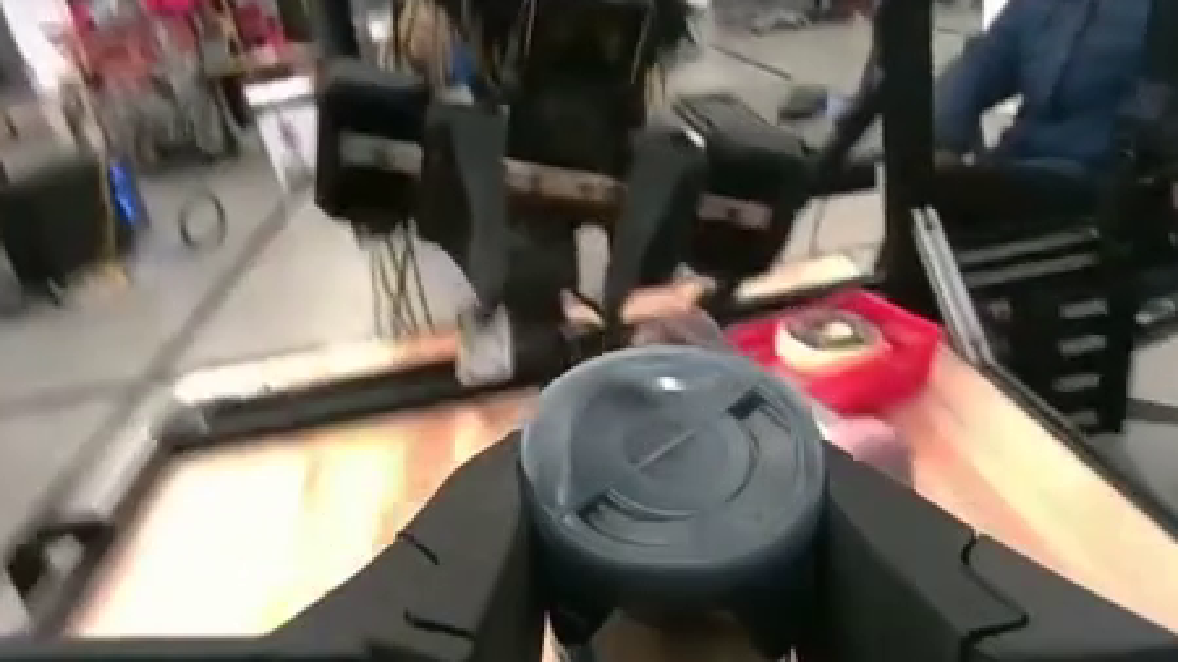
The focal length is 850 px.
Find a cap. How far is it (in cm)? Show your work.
Pixel: (671, 435)
Endpoints: (524, 476), (823, 476)
Apparent span = 823 − 524 = 299 px
Actual span ≈ 3.1 cm
Distance from the camera = focal length × actual span / apparent span = 850 × 3.1 / 299 = 8.8 cm
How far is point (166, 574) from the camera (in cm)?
64.0
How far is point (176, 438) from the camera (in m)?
0.81
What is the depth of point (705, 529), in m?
0.08
